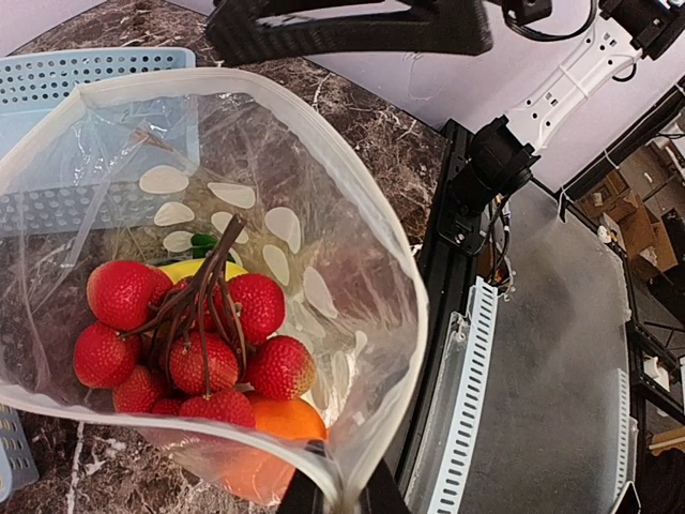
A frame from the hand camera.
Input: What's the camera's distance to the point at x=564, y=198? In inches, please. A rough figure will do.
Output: 26 inches
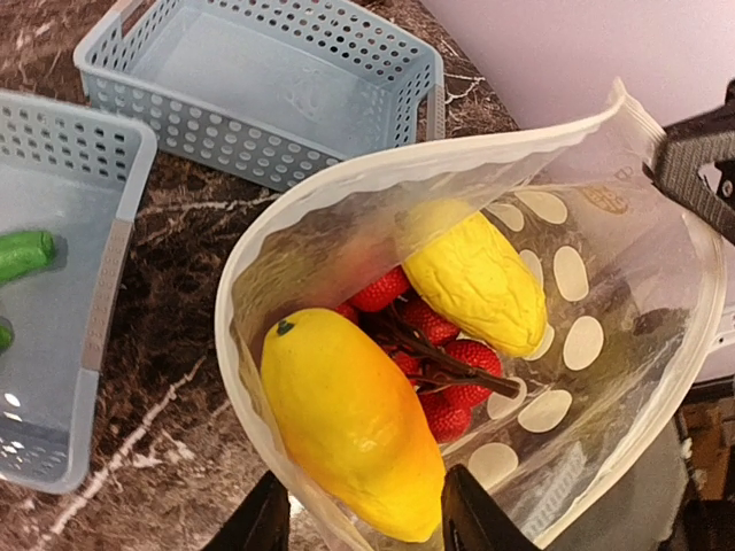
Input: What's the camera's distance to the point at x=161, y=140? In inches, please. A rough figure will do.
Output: 11 inches
